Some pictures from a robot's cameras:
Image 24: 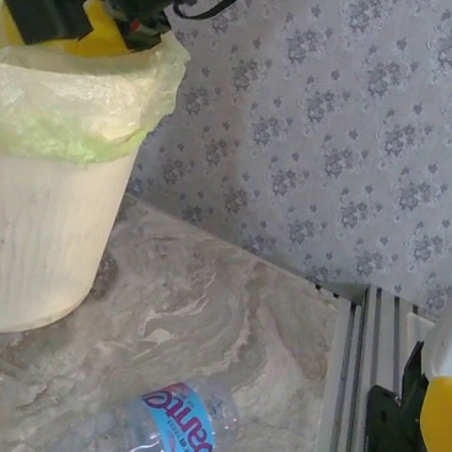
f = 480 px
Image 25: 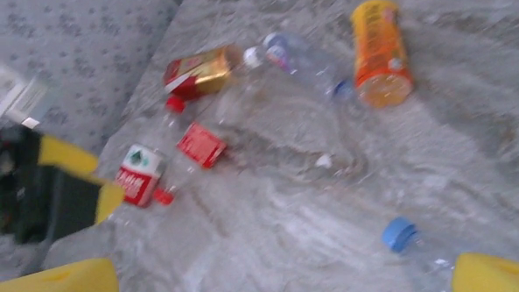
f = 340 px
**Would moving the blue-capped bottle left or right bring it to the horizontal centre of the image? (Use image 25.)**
Left

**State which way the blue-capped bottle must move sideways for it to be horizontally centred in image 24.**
Right

